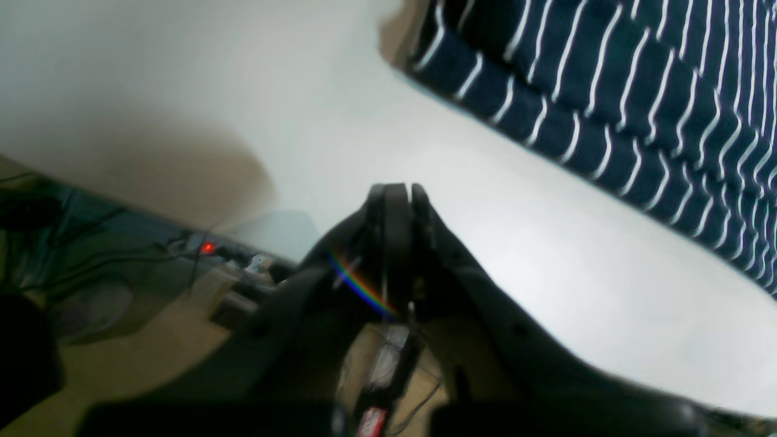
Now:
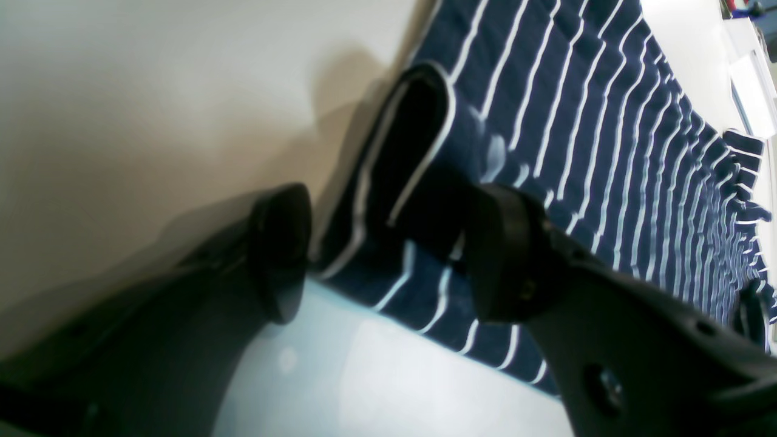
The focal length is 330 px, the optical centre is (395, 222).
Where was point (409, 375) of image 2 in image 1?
[474, 166]
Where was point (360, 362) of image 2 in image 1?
[439, 153]
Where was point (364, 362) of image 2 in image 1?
[441, 154]
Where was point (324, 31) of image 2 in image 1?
out of view
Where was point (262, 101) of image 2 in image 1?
out of view
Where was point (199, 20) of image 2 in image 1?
out of view
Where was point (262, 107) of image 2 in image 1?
out of view
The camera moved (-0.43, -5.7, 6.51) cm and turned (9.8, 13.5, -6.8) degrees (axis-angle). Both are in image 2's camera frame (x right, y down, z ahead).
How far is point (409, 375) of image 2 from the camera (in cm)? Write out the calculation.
Match in image 1: (474, 166)
Lens distortion: small
With the camera's turn undone = (474, 166) rotated by (-9.8, -13.5, 6.8) degrees = (397, 229)
Disparity in y = 229 - 375 = -146 px
Pixels from centre = 229 - 222 = 7 px
Depth = (focal length * move down - pixels from centre * move ahead) / disparity = (330 * (-5.7) - 7 * 6.51) / (-146) = (-1881 - 45.57) / (-146) = -1926.57 / (-146) = 13.2 cm
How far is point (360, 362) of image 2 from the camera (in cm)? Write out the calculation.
Match in image 1: (439, 153)
Lens distortion: small
With the camera's turn undone = (439, 153) rotated by (-9.8, -13.5, 6.8) degrees = (365, 212)
Disparity in y = 212 - 362 = -150 px
Pixels from centre = 212 - 222 = -10 px
Depth = (focal length * move down - pixels from centre * move ahead) / disparity = (330 * (-5.7) - (-10) * 6.51) / (-150) = (-1881 - (-65.1)) / (-150) = -1815.9 / (-150) = 12.1 cm
